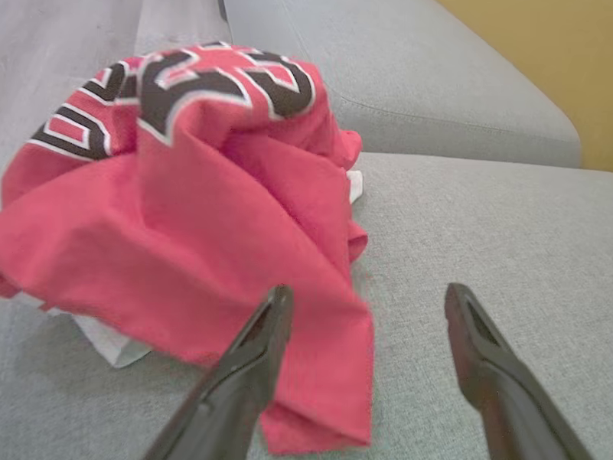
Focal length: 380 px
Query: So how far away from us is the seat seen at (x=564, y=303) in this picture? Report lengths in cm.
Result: The depth is 28.7 centimeters.
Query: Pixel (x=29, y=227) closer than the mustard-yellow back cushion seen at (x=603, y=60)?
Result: yep
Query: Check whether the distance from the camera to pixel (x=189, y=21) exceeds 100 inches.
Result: nope
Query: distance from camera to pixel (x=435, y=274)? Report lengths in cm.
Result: The camera is 28.8 centimeters from pixel (x=435, y=274).
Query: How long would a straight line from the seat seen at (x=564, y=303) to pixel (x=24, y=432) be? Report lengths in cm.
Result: The distance is about 35.7 centimeters.
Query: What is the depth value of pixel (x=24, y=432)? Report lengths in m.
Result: Estimated at 0.195 meters.
